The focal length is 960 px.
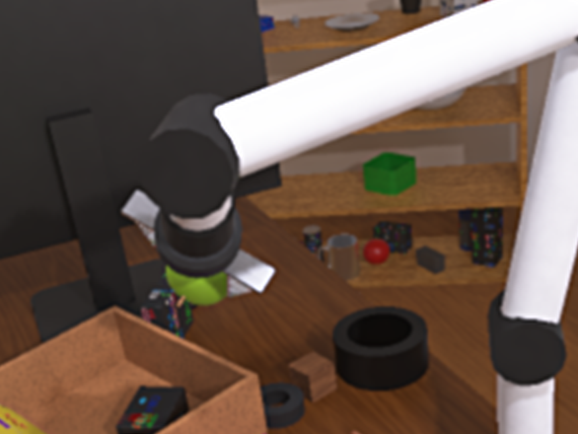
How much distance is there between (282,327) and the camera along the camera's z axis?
48.41 inches

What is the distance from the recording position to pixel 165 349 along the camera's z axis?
1.11 meters

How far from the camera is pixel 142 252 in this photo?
4.876 ft

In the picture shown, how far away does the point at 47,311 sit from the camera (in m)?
1.33

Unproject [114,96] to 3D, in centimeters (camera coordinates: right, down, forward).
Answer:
(-22.1, -15.2, 124.2)

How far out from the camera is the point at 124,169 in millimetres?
1280

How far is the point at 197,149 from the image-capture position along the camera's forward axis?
607 mm

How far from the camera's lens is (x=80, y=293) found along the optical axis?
4.482 ft

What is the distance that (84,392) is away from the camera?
114.2 centimetres

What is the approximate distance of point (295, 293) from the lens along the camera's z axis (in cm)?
130.9
